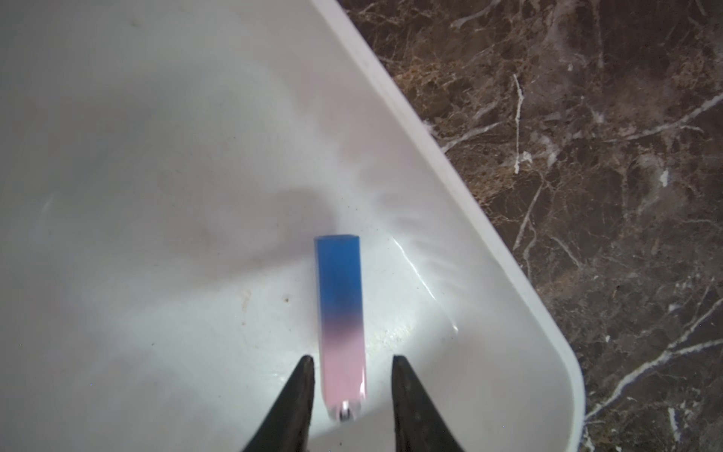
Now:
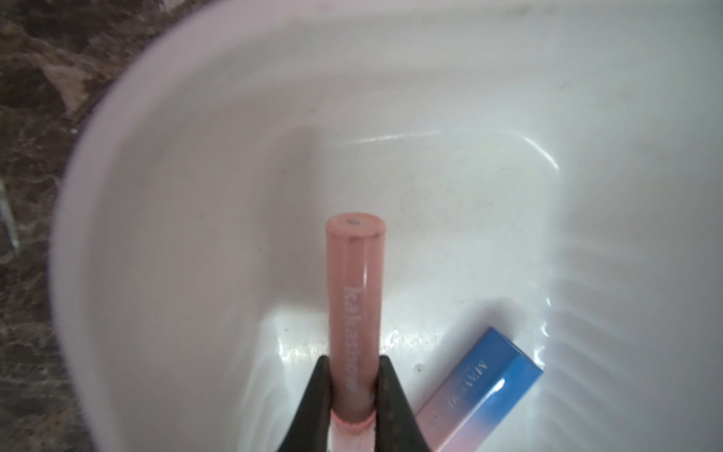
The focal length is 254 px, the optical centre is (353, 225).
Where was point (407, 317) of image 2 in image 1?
[186, 286]
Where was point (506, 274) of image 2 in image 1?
[268, 220]
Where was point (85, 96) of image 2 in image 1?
out of view
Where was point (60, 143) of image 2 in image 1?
out of view
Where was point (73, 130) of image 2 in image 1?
out of view
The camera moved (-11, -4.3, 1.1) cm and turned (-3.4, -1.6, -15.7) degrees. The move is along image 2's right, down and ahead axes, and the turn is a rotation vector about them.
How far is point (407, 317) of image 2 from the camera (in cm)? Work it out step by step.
Same point in image 1: (186, 286)
Lens distortion: small
With the camera's turn undone = (186, 286) rotated by (3.4, 1.6, 15.7) degrees = (189, 224)
Disparity in x = 189 - 407 = -218 px
Pixels from centre = 189 - 353 = -164 px
Depth = (focal length · move right - pixels from centre · move ahead) / disparity = (254 · (-11) - (-164) · 1.1) / (-218) = (-2794 - (-180.4)) / (-218) = -2613.6 / (-218) = 12.0 cm
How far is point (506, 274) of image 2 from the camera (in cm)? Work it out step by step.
Same point in image 1: (268, 220)
Lens distortion: small
With the camera's turn undone = (268, 220) rotated by (3.4, 1.6, 15.7) degrees = (282, 183)
Disparity in x = 282 - 506 = -224 px
Pixels from centre = 282 - 353 = -71 px
Depth = (focal length · move right - pixels from centre · move ahead) / disparity = (254 · (-11) - (-71) · 1.1) / (-224) = (-2794 - (-78.1)) / (-224) = -2715.9 / (-224) = 12.1 cm
